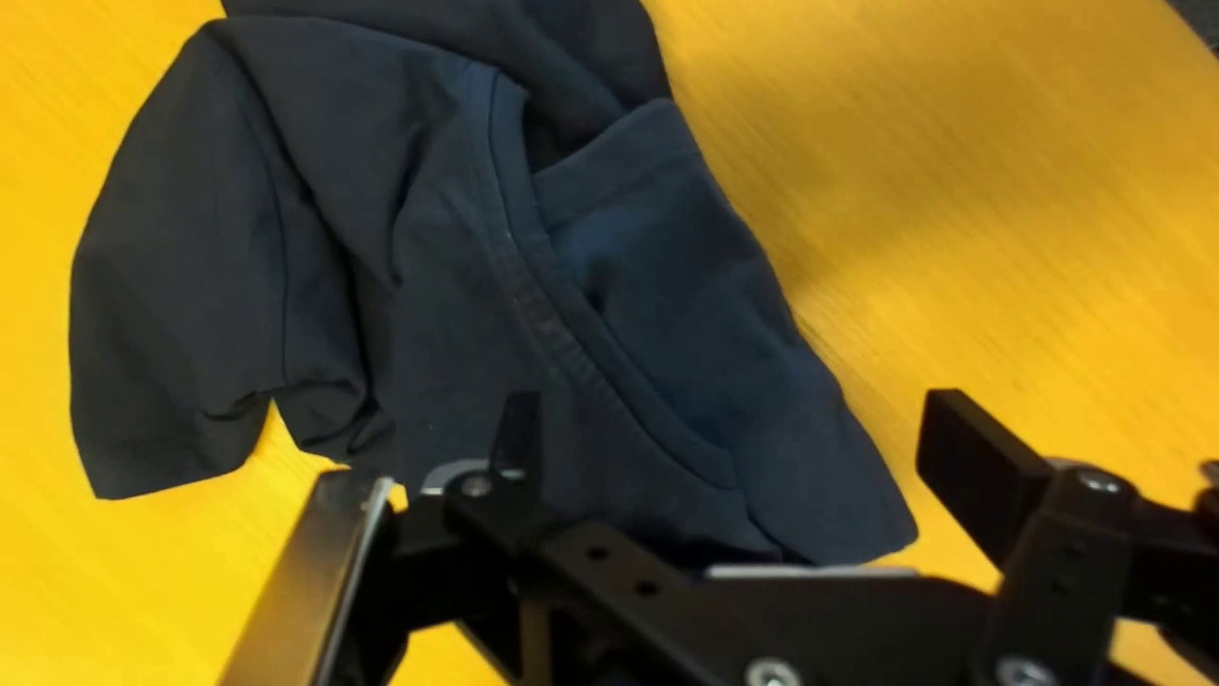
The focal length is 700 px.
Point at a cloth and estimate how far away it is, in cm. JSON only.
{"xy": [429, 249], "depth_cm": 23.4}
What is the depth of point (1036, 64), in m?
0.25
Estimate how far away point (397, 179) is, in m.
0.24
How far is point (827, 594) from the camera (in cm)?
9.0
